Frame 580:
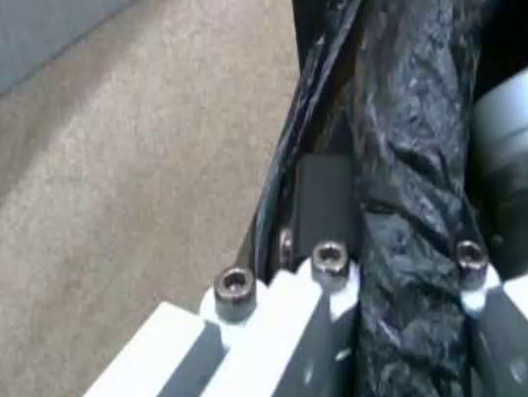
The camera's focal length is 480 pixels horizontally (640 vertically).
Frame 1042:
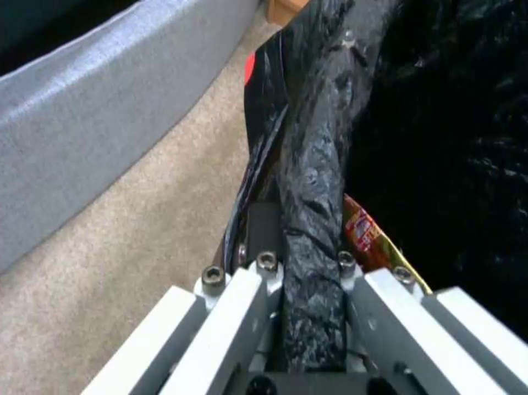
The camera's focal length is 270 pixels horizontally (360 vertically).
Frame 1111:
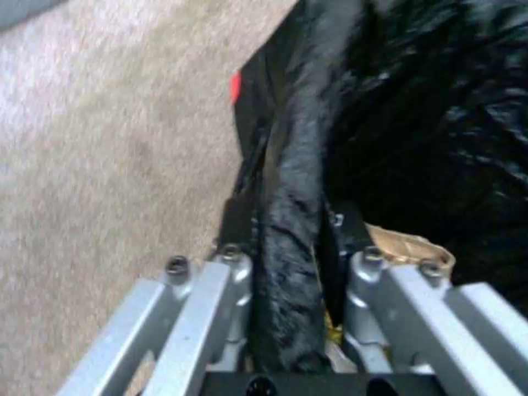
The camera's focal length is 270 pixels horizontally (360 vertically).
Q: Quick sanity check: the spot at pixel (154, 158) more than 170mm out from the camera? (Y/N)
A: Y
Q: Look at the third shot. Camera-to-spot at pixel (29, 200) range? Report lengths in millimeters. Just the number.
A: 297
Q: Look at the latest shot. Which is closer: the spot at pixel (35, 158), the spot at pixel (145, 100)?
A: spot at pixel (35, 158)
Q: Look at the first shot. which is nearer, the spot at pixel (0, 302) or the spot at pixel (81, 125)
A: spot at pixel (0, 302)
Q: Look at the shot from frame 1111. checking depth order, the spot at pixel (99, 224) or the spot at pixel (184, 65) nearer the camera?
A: spot at pixel (99, 224)
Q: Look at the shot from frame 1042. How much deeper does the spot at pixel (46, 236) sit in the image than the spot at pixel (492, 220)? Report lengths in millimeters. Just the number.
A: 208
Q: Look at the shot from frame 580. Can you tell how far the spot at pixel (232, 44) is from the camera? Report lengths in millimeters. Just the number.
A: 602
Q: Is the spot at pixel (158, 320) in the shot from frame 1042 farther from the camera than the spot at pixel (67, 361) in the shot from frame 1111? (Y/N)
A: N
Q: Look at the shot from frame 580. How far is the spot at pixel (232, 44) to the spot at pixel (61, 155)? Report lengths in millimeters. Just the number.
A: 217
